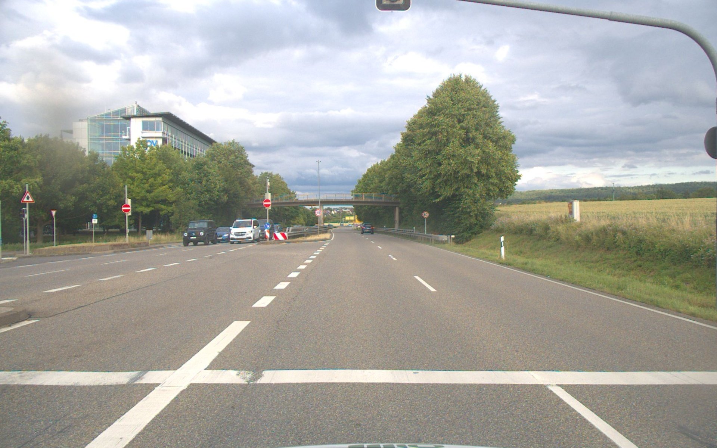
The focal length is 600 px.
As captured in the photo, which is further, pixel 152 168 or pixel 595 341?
pixel 152 168

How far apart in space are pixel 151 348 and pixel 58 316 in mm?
3425

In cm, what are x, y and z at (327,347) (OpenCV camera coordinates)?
(-45, 149, 746)

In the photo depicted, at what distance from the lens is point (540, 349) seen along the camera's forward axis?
7463 mm

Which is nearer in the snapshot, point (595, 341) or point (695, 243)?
point (595, 341)

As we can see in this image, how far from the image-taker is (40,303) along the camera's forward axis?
38.5 feet

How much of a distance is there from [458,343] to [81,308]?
6.96 metres

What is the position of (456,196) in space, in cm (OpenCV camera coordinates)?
(760, -185, 4967)

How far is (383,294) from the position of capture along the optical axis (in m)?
13.1

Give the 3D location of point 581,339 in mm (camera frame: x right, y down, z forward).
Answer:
(2902, 1518, 8074)

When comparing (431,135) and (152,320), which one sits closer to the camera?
(152,320)

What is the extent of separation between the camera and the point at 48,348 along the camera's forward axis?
7.34m

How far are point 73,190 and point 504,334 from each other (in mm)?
56989

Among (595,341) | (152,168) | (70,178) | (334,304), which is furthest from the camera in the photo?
(152,168)

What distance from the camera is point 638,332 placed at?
8.77 meters

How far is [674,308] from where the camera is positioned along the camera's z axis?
1127 centimetres

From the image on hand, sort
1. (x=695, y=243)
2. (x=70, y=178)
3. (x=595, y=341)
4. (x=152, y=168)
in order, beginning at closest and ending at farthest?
(x=595, y=341) < (x=695, y=243) < (x=70, y=178) < (x=152, y=168)

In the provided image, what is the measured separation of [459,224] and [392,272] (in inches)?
1249

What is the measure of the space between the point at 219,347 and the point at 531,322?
4926mm

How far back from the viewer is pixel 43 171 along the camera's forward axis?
6106 cm

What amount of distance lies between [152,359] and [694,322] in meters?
8.17

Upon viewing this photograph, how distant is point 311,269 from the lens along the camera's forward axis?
19.9 m

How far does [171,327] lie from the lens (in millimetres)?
8922
